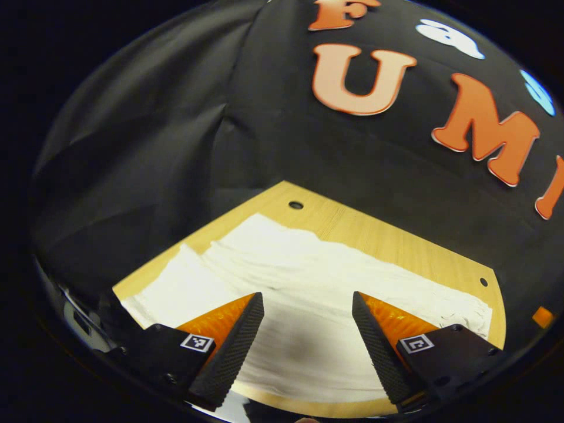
If you stretched a string from the spot at [385, 130] straight to the spot at [272, 94], how long would it be?
1) 248 millimetres
2) 434 millimetres
2
From this vantage point, how far off is the spot at [404, 179]?
1) 516 millimetres
2) 289 millimetres
1
How much more distant from the viewpoint is the spot at [356, 154] than the spot at [385, 130]?
1) 30 millimetres
2) 118 millimetres
3) 60 millimetres
2
For this image, determine the depth of the spot at [191, 107].
1) 820 millimetres
2) 558 millimetres
2
